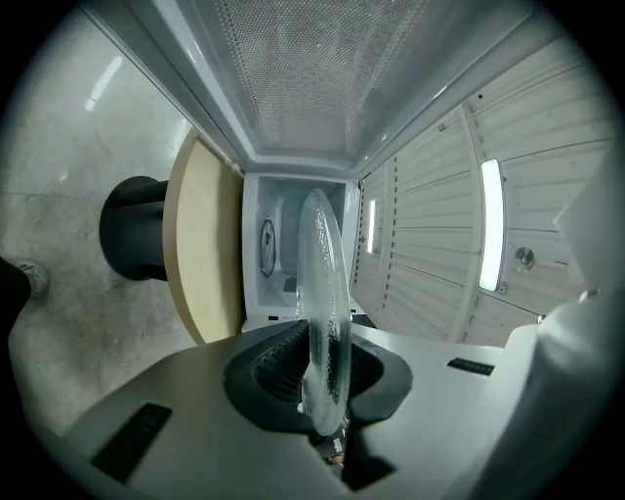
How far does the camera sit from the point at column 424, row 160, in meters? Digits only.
2.18
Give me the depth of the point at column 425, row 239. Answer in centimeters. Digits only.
230
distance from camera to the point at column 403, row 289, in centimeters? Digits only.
278
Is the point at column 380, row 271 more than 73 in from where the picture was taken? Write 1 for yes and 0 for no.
1
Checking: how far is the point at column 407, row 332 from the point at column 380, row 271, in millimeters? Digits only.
1567
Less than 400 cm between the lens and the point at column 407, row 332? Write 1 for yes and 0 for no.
1
